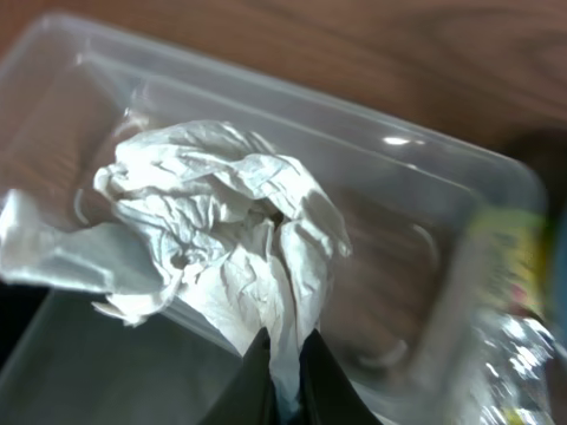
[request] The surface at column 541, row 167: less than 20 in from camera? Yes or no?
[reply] Yes.
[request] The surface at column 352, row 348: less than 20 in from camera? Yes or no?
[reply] Yes.
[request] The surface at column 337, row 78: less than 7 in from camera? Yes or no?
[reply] No.
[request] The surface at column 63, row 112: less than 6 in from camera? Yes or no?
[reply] No.
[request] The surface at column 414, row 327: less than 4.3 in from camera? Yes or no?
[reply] No.
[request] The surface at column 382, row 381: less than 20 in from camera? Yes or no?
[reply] Yes.
